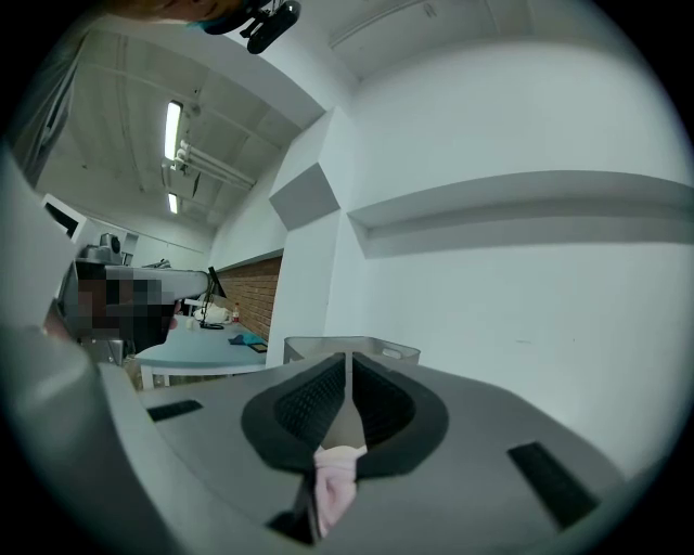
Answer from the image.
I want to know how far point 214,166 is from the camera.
About 174.4 cm from the camera.

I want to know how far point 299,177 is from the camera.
About 60.1 cm from the camera.

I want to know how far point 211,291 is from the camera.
About 113.1 cm from the camera.

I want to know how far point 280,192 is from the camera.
About 70.3 cm from the camera.

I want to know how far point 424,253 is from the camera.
About 55.4 cm from the camera.

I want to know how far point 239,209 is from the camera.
About 243.0 cm from the camera.

